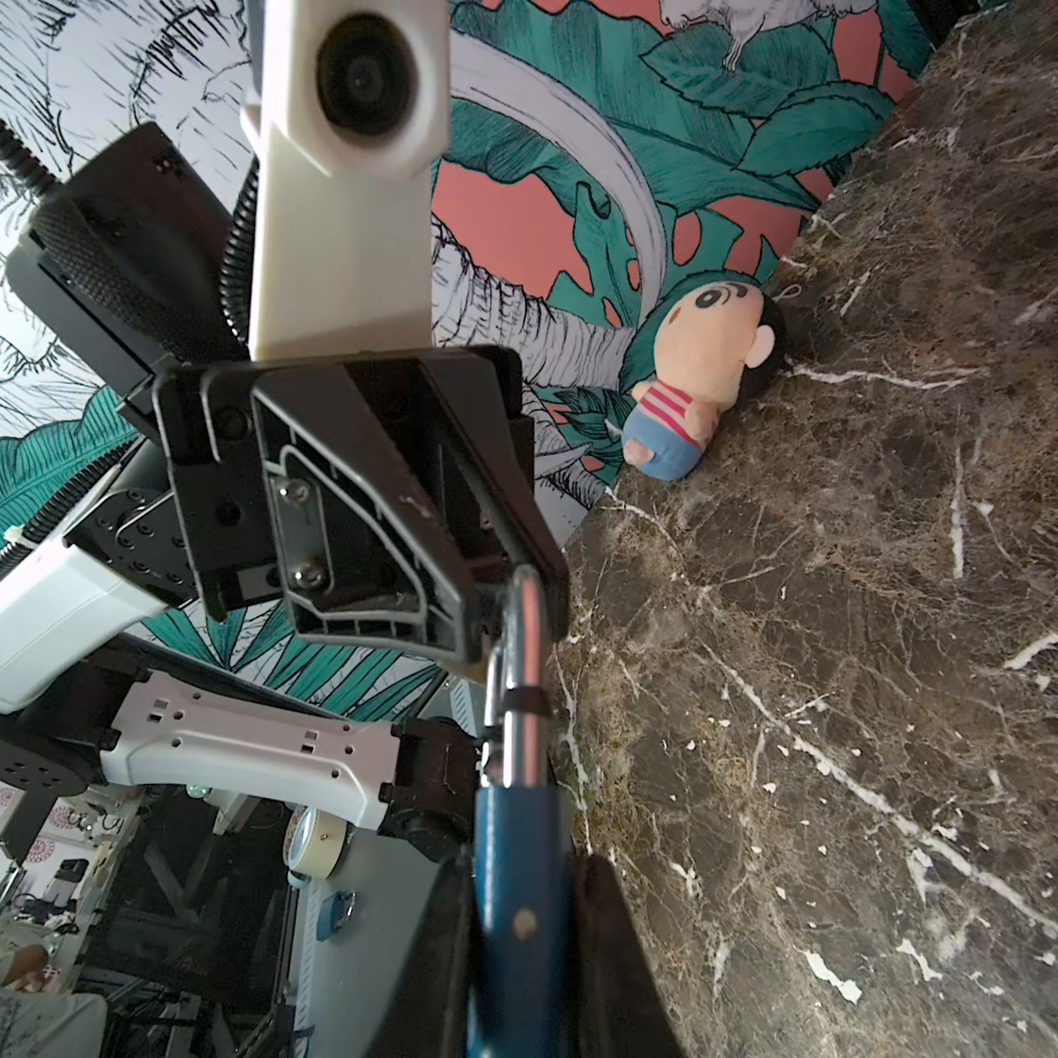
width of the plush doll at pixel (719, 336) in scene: 3.4 in
